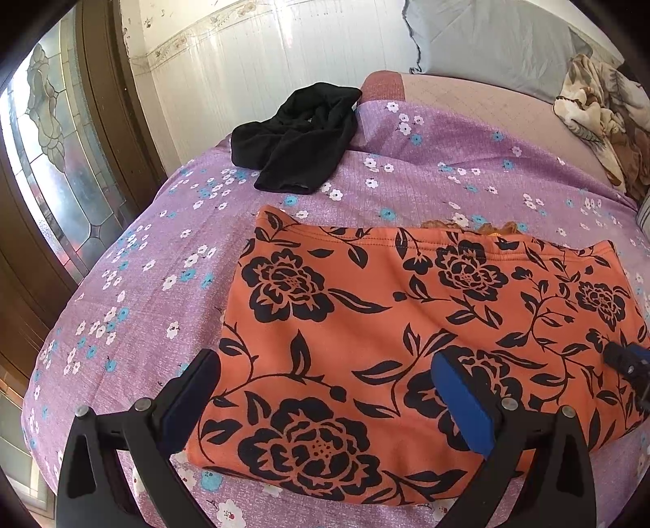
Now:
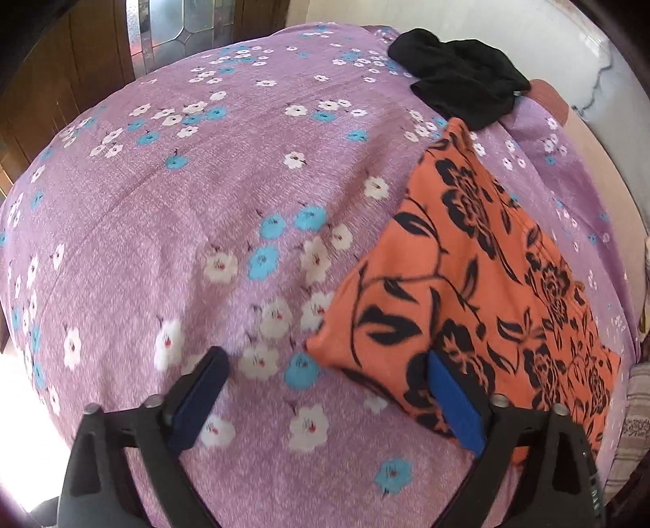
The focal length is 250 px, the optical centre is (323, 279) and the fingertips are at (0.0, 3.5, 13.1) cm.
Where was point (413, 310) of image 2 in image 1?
[235, 412]
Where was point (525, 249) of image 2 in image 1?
[401, 261]
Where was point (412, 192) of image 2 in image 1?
[226, 317]
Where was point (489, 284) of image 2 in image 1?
[327, 345]
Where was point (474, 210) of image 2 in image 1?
[288, 288]
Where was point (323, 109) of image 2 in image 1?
[187, 268]
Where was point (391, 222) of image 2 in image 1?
[219, 352]
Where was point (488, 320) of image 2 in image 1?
[341, 379]
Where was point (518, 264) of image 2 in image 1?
[387, 287]
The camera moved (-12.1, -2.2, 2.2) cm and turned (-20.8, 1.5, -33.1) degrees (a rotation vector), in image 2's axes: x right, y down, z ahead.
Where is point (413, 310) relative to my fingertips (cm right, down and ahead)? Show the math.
In image 1: (235, 412)
Lens distortion: too large to triangulate
Estimated depth: about 11.4 cm
Right of the camera: about 4.3 cm
Down from the camera: about 1.5 cm
Offset = (right, down, depth) - fingertips = (4.3, 1.5, 11.4) - (0.0, 3.5, 13.1) = (4.3, -2.0, -1.7) cm
If I closed now, would that point be between the fingertips? no
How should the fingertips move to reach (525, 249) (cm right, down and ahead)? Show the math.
In image 1: (401, 261)
Lens distortion: too large to triangulate
Estimated depth: about 19.4 cm
Right of the camera: about 20.9 cm
Down from the camera: about -3.0 cm
Offset = (right, down, depth) - fingertips = (20.9, -3.0, 19.4) - (0.0, 3.5, 13.1) = (20.9, -6.5, 6.3) cm
If I closed now, would that point be between the fingertips? no
